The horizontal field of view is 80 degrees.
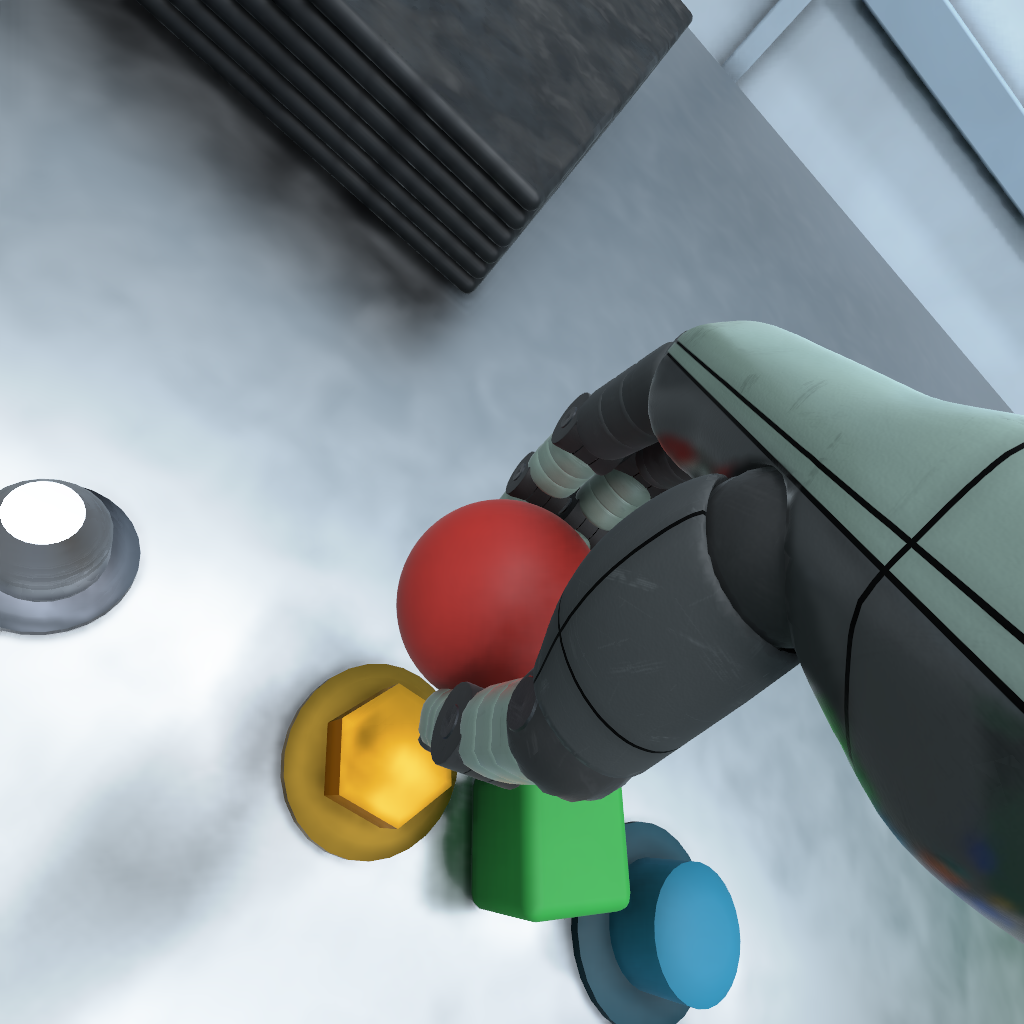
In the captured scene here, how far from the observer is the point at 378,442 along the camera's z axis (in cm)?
39.3

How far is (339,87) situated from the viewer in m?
0.405

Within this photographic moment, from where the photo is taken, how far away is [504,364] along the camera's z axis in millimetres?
488

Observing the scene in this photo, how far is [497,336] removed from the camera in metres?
0.496

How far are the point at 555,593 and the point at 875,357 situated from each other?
104.3cm

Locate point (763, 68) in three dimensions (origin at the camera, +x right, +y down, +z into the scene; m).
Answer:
(0.474, -0.837, 1.140)

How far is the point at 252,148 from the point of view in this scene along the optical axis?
42.6cm

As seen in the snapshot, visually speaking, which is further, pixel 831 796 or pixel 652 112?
pixel 652 112

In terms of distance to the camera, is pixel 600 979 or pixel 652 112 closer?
pixel 600 979

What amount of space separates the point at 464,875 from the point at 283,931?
0.305 ft

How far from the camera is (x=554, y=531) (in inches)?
7.13

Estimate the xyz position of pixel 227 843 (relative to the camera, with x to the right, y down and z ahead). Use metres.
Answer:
(-0.127, 0.148, 0.270)

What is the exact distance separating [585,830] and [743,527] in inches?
10.54

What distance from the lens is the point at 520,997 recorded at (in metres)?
0.314

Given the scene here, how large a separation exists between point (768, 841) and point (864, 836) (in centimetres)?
13.1

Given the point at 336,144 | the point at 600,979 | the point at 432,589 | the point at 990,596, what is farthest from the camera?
the point at 336,144

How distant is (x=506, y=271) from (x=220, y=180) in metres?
0.231

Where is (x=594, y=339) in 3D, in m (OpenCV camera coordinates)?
(0.078, -0.163, 0.570)

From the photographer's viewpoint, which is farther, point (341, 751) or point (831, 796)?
point (831, 796)

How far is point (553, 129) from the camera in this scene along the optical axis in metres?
0.457

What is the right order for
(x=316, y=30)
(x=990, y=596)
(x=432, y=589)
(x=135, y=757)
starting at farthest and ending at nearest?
(x=316, y=30)
(x=135, y=757)
(x=432, y=589)
(x=990, y=596)

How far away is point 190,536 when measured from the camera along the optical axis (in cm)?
30.9

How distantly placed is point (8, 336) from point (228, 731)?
0.726ft
